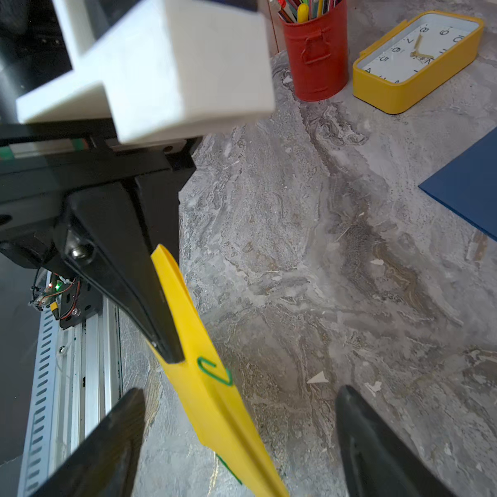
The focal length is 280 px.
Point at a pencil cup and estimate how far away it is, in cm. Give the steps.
Location: (314, 38)
Opposite edges: (289, 58), (347, 47)
Size in pixels = sqrt((347 - 289)**2 + (58 - 47)**2) = 59 px
Actual size ~ 8.7 cm
Depth = focal length * actual size / size in pixels = 280 * 8.7 / 59 = 41.3 cm
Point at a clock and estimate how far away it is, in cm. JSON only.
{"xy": [428, 49], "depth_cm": 37.6}
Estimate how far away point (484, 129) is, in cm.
33.5
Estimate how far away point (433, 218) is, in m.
0.31
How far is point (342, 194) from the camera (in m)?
0.36
